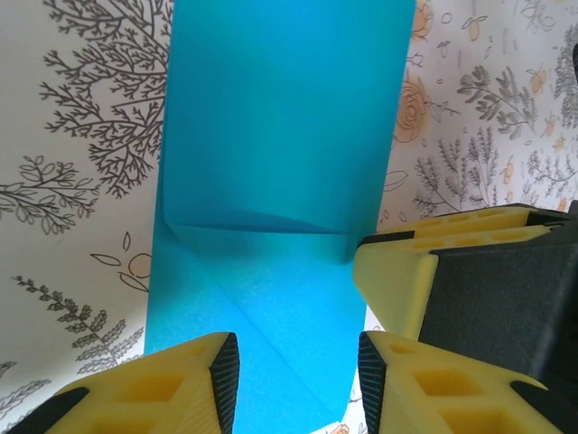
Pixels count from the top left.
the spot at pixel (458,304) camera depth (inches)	4.0
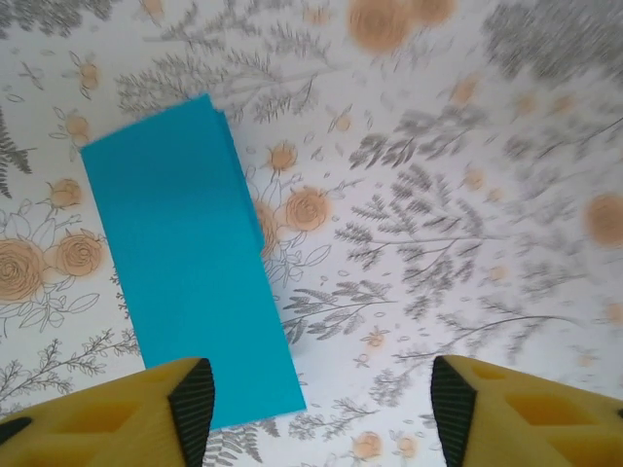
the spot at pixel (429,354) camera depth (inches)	10.1
